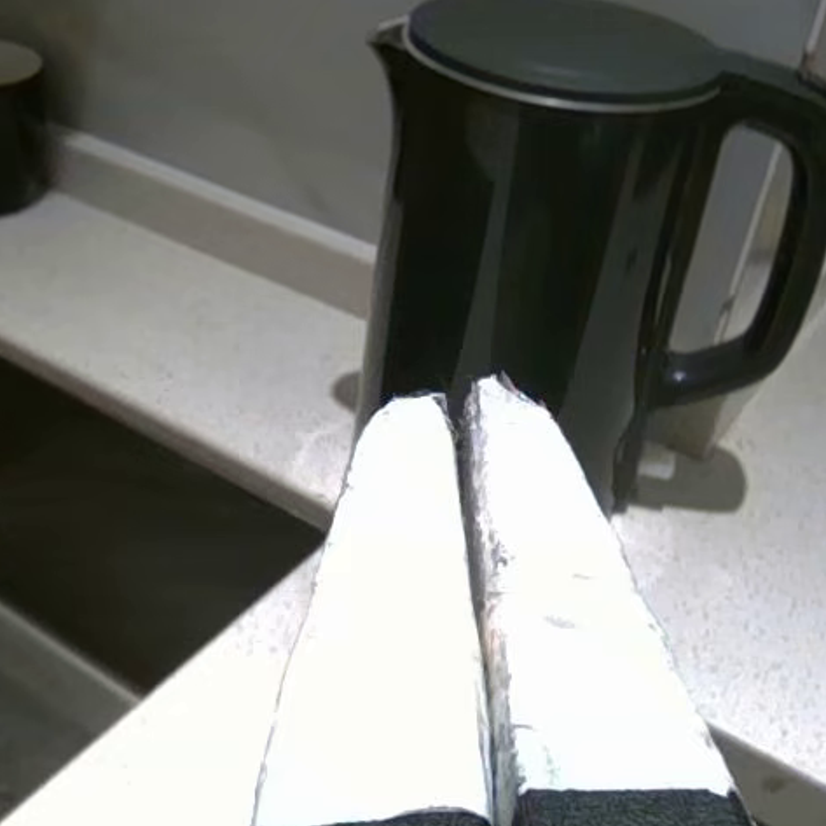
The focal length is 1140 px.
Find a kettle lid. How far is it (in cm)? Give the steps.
Pixel: (549, 44)
Endpoints: (408, 28), (725, 65)
Apparent span = sqrt((725 - 408)^2 + (65 - 28)^2) = 319 px
Physical span ≈ 12.8 cm
Depth = focal length * physical span / apparent span = 1140 * 12.8 / 319 = 45.7 cm
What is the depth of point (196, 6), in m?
0.69
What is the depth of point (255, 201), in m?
0.74
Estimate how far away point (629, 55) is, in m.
0.45
